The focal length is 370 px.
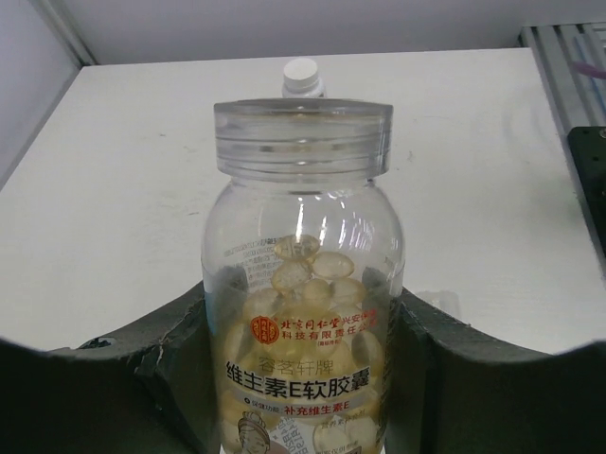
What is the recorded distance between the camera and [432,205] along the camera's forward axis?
0.396 meters

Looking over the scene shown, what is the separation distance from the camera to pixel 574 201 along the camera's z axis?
377mm

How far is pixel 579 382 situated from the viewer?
0.124ft

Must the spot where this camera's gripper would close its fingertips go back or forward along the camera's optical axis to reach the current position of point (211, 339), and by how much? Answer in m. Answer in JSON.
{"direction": "back", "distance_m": 0.051}

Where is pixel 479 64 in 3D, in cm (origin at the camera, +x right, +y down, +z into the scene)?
(24.0, -22.6, 50.1)

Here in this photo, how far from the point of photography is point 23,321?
1.270 ft

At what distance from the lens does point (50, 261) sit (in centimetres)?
42.2

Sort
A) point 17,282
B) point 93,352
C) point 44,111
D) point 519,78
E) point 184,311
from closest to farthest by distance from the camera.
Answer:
point 93,352 → point 184,311 → point 17,282 → point 519,78 → point 44,111

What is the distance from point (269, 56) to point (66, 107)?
13.03 inches

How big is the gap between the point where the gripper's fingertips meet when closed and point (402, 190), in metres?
0.290

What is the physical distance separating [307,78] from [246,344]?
0.375 m

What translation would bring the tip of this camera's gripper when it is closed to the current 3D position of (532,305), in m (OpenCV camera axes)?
(0.205, 0.049, 0.180)

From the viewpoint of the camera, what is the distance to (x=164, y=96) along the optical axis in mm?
552

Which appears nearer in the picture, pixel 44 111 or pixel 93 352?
pixel 93 352

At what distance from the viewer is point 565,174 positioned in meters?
0.394

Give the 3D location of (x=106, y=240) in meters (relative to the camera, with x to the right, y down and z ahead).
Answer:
(-0.228, 0.012, 0.427)

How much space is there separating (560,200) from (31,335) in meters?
0.562

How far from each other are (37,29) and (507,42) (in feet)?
2.400

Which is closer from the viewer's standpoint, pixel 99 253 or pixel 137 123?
pixel 99 253

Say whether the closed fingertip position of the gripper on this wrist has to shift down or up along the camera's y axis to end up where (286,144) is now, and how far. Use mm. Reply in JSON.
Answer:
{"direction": "up", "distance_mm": 34}

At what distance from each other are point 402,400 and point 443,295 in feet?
0.890

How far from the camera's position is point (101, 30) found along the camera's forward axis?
61.9cm

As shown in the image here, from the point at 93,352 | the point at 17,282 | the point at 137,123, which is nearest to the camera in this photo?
the point at 93,352

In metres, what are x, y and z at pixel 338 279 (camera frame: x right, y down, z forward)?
(0.007, 0.009, 0.072)

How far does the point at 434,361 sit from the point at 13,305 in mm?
475

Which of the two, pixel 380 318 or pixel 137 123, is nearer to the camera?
pixel 380 318

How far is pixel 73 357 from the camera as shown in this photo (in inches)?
1.79
